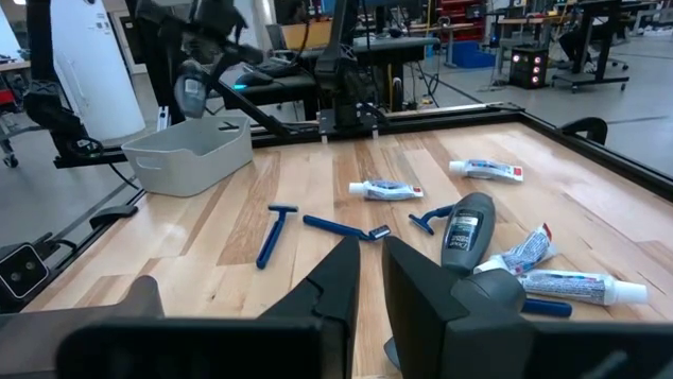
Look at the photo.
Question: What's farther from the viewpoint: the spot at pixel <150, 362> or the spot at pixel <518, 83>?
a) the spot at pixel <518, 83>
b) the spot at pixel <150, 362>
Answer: a) the spot at pixel <518, 83>

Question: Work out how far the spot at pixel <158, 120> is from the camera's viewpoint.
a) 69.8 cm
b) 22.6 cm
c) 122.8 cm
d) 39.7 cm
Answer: a) 69.8 cm

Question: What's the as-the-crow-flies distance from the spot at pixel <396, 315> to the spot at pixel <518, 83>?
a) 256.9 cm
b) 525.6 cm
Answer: b) 525.6 cm

